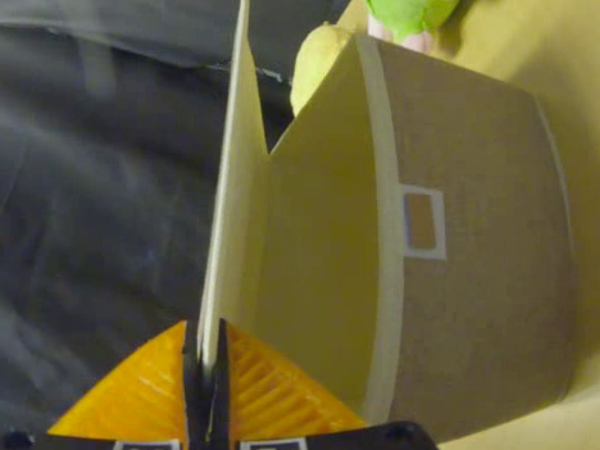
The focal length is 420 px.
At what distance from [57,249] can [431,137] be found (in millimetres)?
780

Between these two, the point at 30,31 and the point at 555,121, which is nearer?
the point at 555,121

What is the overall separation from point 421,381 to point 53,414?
79.3 centimetres

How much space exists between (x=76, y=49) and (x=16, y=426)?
3.473ft

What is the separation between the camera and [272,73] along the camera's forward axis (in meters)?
1.036

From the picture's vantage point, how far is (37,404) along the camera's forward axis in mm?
644

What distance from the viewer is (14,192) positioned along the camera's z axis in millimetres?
746

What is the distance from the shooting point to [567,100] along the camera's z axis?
259mm

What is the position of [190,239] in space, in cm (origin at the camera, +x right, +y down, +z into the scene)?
(-22.2, 3.6, 84.4)

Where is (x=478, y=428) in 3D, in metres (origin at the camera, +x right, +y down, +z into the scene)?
(0.092, 0.115, 0.167)

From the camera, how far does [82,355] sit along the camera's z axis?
706 mm

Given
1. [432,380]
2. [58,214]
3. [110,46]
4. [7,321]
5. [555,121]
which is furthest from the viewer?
[110,46]

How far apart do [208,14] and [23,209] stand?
664 mm

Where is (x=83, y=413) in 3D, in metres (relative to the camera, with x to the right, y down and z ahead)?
(-0.049, 0.057, 0.086)

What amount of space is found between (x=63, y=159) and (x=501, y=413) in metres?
0.923

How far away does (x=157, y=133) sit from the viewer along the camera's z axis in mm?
891

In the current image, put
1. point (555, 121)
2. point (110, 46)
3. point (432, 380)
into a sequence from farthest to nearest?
point (110, 46) > point (555, 121) > point (432, 380)

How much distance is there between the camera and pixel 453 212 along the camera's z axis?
0.655 ft

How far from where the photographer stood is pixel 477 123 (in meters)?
0.234

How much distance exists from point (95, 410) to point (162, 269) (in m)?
0.754

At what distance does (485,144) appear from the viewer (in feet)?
0.754

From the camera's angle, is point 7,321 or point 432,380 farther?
point 7,321

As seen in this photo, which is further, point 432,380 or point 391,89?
point 391,89
